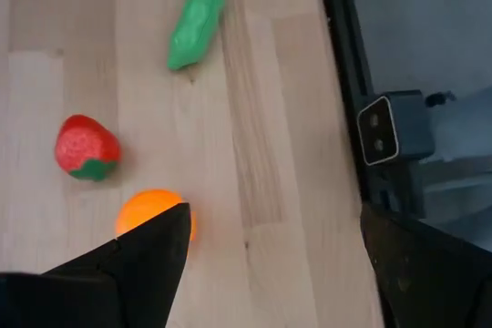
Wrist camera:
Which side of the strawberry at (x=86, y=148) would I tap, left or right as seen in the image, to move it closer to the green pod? Left
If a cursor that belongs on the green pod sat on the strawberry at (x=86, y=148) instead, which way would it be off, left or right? Left
